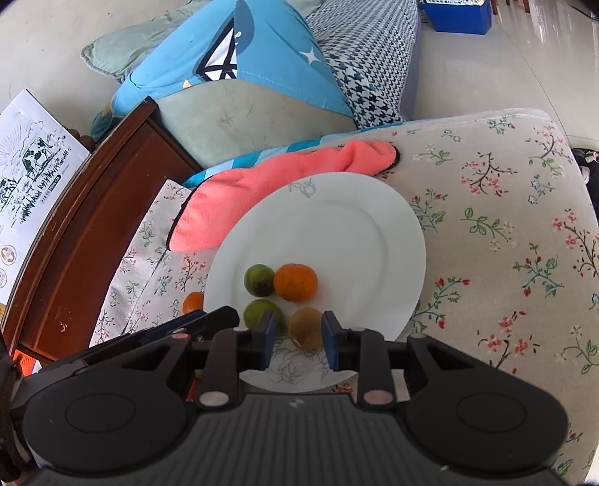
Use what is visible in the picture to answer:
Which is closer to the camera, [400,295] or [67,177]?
[400,295]

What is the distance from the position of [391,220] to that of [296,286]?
9.3 cm

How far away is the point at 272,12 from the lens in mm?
230

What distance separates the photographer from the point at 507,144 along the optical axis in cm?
20.3

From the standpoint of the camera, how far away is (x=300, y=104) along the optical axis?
13.00 inches

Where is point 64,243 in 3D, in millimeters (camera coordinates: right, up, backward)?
(-347, 13, -312)

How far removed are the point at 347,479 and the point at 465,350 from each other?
6.07 inches

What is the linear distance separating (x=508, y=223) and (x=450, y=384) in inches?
7.18

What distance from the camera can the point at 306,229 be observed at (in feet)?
0.86

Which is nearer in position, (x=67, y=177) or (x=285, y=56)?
(x=285, y=56)

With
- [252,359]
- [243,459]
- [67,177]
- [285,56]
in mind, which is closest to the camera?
[243,459]

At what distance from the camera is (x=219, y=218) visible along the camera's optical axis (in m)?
0.32

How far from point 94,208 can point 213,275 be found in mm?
260

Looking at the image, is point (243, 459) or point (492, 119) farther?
point (492, 119)

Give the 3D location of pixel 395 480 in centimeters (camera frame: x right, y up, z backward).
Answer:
(1.7, -3.9, -3.3)

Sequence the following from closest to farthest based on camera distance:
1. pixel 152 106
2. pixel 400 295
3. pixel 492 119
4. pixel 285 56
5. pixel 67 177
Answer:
1. pixel 400 295
2. pixel 492 119
3. pixel 285 56
4. pixel 67 177
5. pixel 152 106

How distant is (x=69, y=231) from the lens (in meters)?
0.32

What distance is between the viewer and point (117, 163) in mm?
377

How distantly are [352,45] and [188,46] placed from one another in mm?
314

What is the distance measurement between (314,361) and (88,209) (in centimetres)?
39.8

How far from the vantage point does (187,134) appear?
456 mm

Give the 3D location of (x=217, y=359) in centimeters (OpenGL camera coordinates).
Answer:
(-2.3, -3.1, -7.4)

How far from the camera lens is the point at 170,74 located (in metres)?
0.33
